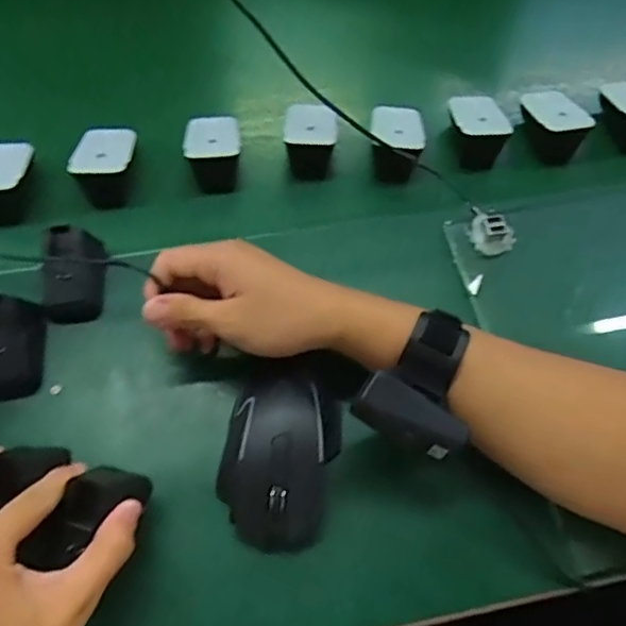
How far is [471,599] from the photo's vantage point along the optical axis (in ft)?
1.316

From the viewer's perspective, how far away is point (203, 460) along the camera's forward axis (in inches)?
17.28

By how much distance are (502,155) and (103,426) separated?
390 millimetres

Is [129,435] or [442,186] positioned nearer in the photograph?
[129,435]

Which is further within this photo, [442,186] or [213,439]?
[442,186]

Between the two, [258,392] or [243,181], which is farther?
[243,181]

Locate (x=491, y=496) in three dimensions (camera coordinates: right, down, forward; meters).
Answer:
(0.118, 0.121, 0.418)

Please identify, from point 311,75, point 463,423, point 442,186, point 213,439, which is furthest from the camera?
point 311,75

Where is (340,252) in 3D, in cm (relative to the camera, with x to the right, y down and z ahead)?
(2.4, -5.2, 54.5)

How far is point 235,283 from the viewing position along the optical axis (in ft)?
1.328

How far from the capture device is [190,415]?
1.502ft

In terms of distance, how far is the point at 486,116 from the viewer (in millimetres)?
546

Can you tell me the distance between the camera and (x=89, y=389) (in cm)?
46.6

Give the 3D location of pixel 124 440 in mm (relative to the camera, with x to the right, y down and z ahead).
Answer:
(-133, 90, 452)

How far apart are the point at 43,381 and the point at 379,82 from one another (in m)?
0.555

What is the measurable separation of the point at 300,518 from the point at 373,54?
583 mm

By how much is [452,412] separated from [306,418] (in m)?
0.094

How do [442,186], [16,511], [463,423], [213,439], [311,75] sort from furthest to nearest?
[311,75]
[442,186]
[213,439]
[463,423]
[16,511]

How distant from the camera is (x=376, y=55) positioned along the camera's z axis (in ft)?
2.515

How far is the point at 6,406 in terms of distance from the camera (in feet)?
1.493

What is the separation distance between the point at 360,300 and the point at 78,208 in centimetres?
26.9

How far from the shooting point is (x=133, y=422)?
45.7cm

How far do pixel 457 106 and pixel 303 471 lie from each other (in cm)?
34.9
